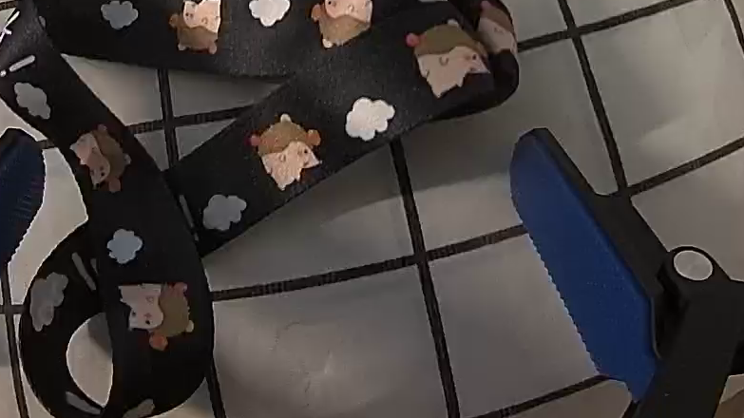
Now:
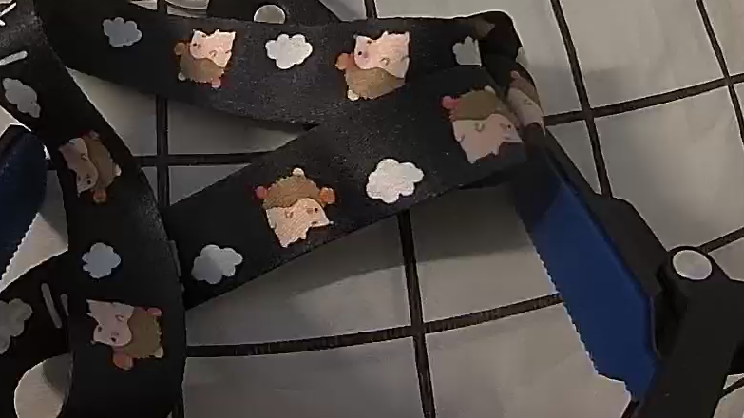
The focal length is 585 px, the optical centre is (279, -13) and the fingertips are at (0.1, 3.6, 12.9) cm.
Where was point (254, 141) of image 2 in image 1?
[247, 95]
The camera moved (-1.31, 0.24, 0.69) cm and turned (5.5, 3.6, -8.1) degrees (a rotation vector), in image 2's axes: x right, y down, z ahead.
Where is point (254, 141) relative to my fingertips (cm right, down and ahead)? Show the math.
In image 1: (247, 95)
Lens distortion: small
With the camera's turn undone = (247, 95) rotated by (-5.5, -3.6, 8.1) degrees = (189, 147)
Disparity in x = 189 - 254 = -65 px
Pixels from centre = 189 - 279 = -90 px
Depth = (focal length * move right - pixels from centre * move ahead) / disparity = (585 * (-1.31) - (-90) * 0.69) / (-65) = (-766.35 - (-62.1)) / (-65) = -704.25 / (-65) = 10.8 cm
Right of the camera = (x - centre x) * depth / focal length = (254 - 279) * 10.8 / 585 = -0.5 cm
Down from the camera = (y - centre y) * depth / focal length = (141 - (-13)) * 10.8 / 585 = 2.8 cm
From the fingertips = (right, down, depth) - fingertips = (-0.5, 2.8, 10.8) - (0.1, 3.6, 12.9) = (-0.6, -0.8, -2.1) cm
Between the fingers? maybe
